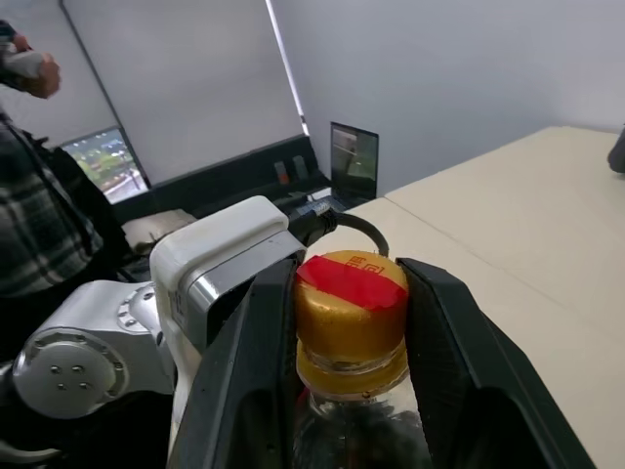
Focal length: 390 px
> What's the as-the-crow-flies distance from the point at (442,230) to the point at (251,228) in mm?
Approximately 470 millimetres
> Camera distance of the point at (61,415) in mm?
Approximately 222 millimetres
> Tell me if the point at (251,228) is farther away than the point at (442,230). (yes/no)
No
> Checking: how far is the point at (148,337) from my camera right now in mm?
Approximately 204 millimetres
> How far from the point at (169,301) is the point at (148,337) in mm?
Approximately 102 millimetres
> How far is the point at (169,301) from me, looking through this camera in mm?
Approximately 117 millimetres
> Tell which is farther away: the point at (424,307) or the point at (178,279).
The point at (178,279)
